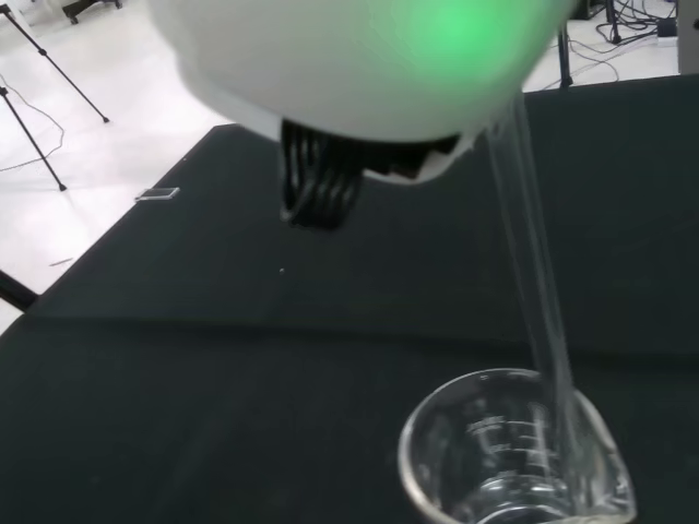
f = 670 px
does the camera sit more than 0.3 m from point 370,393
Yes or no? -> yes
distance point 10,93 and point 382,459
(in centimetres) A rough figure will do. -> approximately 454 cm
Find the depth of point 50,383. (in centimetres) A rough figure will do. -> approximately 48 cm
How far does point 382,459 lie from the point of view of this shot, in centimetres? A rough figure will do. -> approximately 35 cm
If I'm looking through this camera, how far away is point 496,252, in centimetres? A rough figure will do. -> approximately 46 cm
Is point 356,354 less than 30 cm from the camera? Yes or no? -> no
